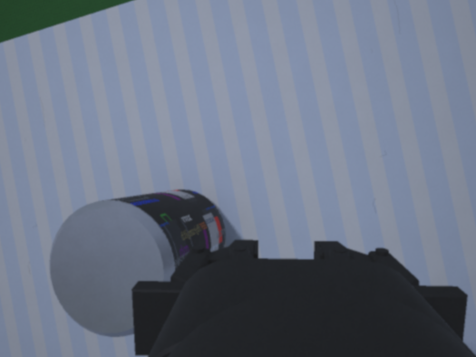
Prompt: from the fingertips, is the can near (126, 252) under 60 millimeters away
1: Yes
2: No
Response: 2

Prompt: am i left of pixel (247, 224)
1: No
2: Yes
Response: 1

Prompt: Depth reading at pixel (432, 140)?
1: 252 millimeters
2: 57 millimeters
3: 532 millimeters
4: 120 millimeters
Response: 1

